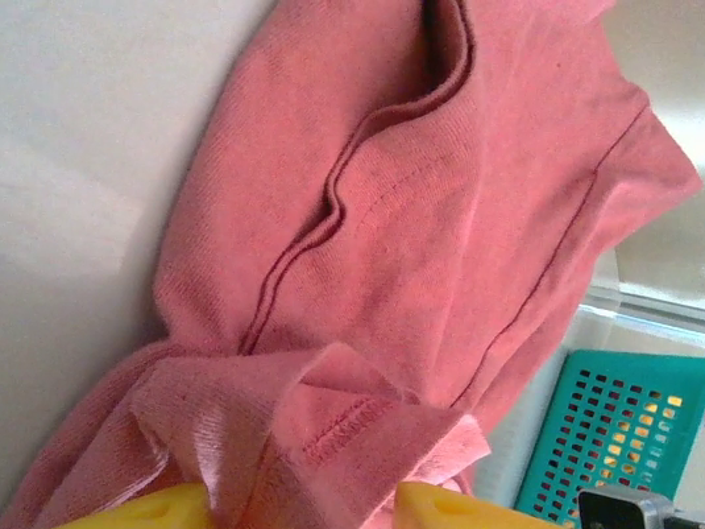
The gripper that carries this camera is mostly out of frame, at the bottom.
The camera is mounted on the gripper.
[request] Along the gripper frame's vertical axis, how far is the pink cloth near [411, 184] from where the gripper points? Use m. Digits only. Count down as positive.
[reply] -0.046
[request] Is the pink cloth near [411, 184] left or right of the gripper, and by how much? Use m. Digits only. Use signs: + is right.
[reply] 0.028
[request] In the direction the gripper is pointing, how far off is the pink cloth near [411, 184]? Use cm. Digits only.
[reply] 6.2
